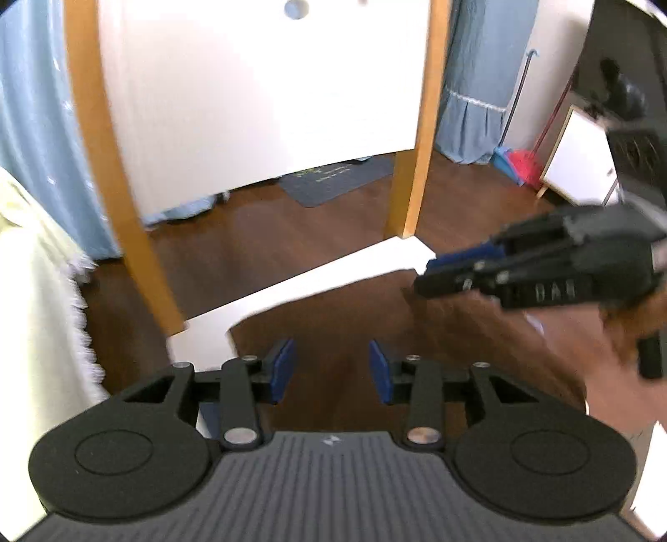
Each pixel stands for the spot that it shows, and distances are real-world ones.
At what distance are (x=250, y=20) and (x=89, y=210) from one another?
89.5cm

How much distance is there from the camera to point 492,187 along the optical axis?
4.860 feet

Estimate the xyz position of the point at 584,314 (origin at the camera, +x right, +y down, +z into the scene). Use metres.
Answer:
(0.985, 0.159, 0.927)

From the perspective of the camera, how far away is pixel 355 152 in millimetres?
335

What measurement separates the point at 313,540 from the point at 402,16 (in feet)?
1.28

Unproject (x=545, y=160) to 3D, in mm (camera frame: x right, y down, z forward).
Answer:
(1245, -675, 1441)

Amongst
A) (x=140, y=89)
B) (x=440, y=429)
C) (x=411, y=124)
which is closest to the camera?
(x=440, y=429)

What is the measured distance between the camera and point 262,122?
0.26 m

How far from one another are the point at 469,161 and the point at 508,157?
0.917 feet

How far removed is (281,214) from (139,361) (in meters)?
0.70

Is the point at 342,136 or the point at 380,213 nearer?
the point at 342,136

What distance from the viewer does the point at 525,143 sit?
1555mm

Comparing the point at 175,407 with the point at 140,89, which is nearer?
the point at 175,407

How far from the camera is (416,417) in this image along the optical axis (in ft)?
0.22

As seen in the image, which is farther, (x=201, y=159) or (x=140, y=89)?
(x=201, y=159)

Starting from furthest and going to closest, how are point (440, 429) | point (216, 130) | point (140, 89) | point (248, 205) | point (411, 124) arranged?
1. point (248, 205)
2. point (411, 124)
3. point (216, 130)
4. point (140, 89)
5. point (440, 429)

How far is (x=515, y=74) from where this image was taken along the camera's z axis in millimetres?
1230

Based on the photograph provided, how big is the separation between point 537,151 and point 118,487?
83.01 inches

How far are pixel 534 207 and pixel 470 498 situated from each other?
70.33 inches

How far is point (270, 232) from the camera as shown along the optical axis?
1056 millimetres

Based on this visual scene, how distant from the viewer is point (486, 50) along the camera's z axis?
3.723 feet

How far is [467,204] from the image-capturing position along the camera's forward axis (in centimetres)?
132.8

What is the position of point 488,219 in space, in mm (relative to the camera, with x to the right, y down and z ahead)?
(693, -250, 1273)
